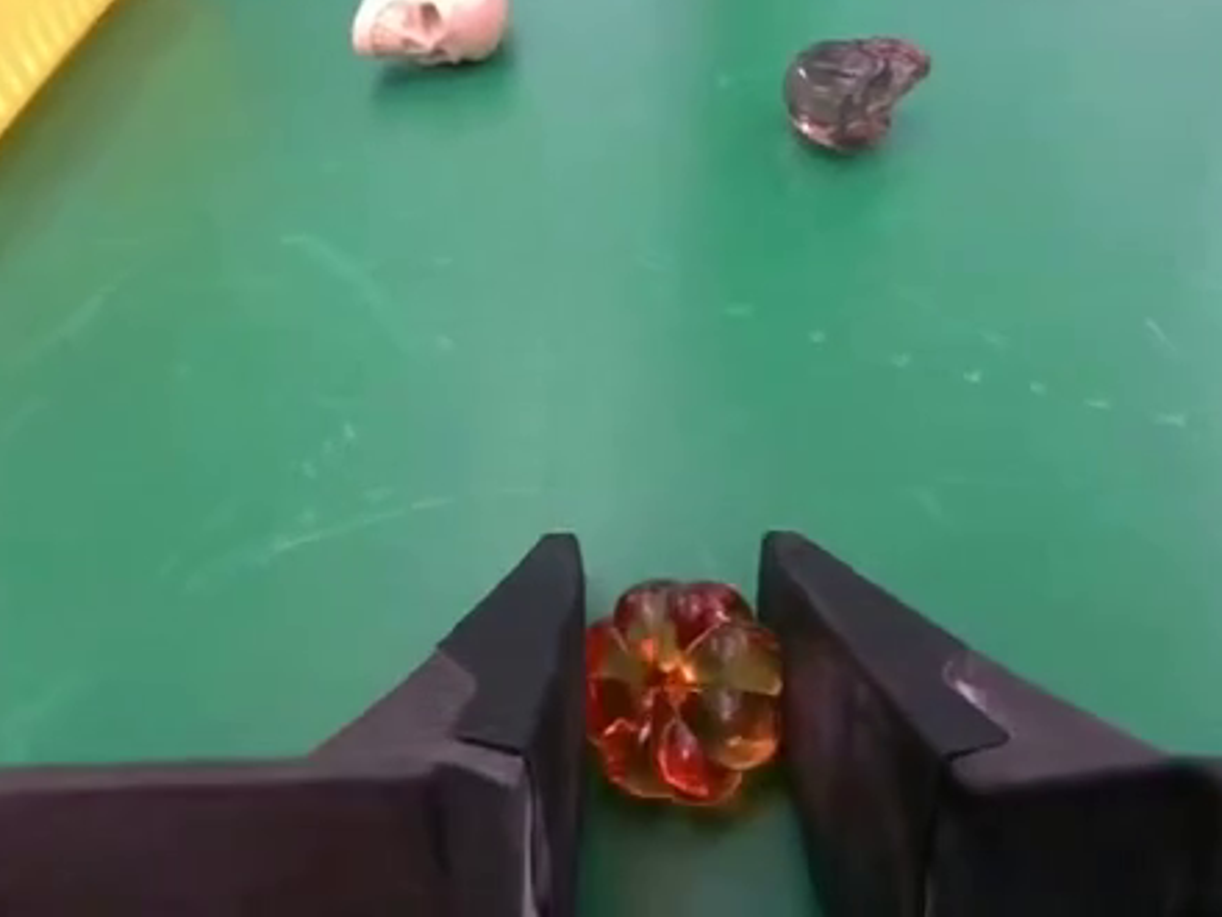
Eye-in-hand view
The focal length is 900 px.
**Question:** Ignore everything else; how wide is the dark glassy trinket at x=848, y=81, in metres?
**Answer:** Roughly 0.020 metres

